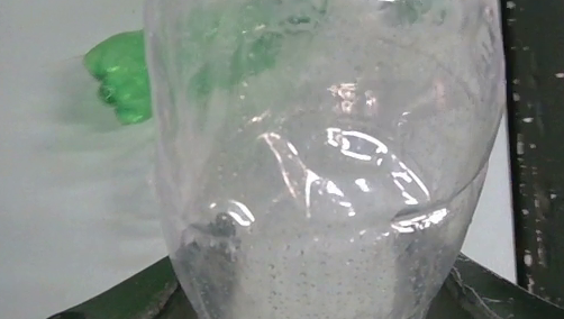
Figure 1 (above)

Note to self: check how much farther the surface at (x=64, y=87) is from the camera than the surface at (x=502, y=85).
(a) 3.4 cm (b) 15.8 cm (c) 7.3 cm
c
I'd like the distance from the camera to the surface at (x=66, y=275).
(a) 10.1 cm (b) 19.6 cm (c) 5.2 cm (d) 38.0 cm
d
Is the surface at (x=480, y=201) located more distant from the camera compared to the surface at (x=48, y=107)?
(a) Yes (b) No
b
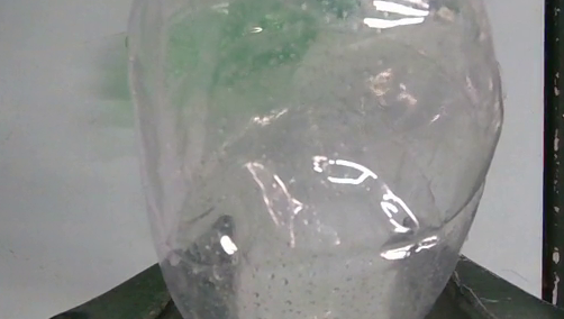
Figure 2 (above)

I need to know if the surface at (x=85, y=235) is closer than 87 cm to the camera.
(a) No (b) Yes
b
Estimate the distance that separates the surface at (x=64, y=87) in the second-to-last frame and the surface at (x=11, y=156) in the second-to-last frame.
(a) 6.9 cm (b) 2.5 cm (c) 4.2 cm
a
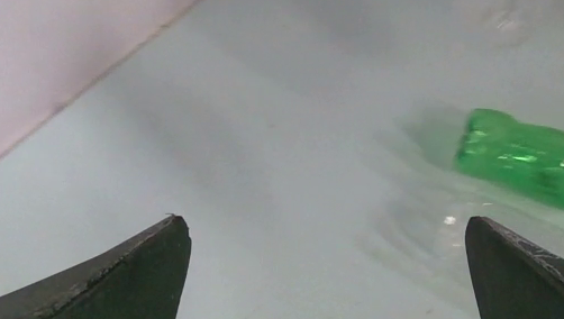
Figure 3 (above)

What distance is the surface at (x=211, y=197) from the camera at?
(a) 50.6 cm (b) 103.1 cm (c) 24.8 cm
a
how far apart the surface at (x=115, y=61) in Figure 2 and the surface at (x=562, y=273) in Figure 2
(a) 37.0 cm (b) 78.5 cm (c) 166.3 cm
a
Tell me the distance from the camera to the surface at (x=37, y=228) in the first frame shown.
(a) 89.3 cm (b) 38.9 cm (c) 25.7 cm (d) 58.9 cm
b
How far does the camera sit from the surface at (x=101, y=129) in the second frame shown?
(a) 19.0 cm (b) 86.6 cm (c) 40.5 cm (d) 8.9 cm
c
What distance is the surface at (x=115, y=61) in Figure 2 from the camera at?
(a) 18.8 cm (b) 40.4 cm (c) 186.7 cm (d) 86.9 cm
b
